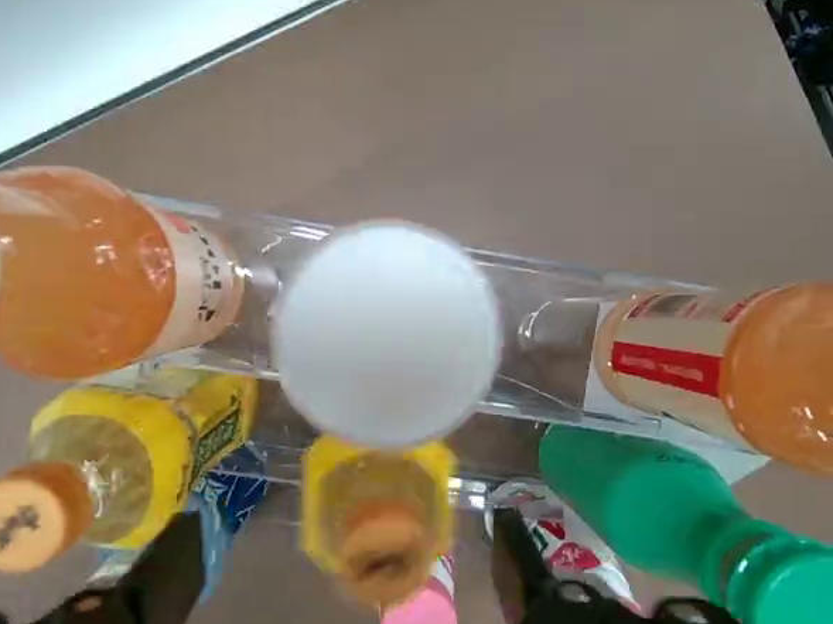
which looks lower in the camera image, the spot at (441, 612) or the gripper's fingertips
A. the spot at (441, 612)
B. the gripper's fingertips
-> A.
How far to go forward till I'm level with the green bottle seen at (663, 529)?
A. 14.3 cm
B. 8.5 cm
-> B.
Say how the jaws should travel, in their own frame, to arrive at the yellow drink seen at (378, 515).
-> Right: 0.8 cm, then up: 1.0 cm, then back: 1.9 cm.
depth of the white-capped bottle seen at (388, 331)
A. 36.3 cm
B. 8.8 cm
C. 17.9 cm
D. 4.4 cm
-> B.
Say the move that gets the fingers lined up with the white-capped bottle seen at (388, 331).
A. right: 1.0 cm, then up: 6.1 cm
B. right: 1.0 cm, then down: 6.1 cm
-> A.
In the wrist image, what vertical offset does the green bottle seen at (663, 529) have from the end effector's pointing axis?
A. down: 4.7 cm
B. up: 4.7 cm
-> A.
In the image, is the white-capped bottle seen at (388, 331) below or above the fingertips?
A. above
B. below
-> A.
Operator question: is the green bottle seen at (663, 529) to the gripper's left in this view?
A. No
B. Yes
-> A.
